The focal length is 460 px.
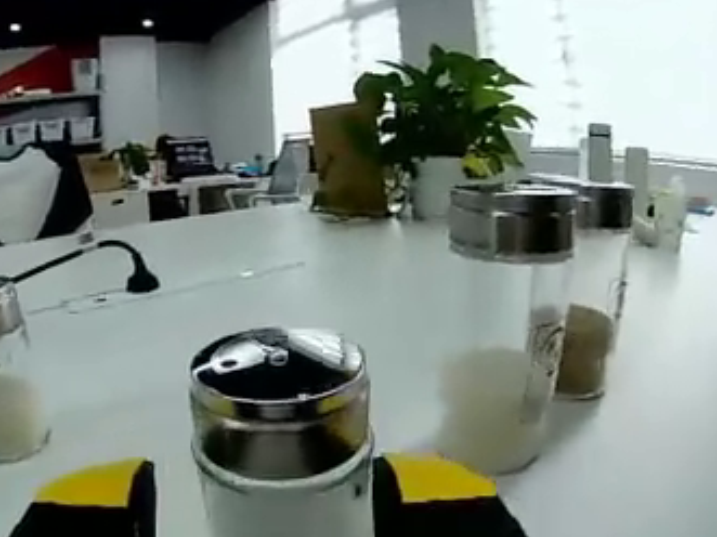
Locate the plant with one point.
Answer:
(438, 118)

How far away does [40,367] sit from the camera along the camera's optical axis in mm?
262

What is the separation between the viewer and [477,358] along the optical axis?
0.17 m

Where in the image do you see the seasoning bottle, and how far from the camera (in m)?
(280, 462), 0.089 m

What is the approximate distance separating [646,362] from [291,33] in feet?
14.23

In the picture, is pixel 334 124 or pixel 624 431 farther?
pixel 334 124

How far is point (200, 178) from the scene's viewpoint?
2961 mm

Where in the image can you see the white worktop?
(687, 442)

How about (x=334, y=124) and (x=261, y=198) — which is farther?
(x=261, y=198)

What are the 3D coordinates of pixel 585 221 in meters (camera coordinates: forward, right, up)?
(0.215, 0.120, 0.023)

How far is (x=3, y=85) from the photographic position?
11.627 feet

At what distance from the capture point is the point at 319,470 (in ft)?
0.30

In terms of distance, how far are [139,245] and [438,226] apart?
0.55 metres

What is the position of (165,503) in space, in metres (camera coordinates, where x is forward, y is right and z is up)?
(0.158, -0.075, -0.099)

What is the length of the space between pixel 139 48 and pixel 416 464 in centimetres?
563.3

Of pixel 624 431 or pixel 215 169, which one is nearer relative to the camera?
pixel 624 431

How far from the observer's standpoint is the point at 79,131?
13.156 ft

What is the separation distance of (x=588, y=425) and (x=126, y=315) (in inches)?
14.84

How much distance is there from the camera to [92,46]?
13.651ft

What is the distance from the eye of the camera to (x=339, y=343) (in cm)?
11.0
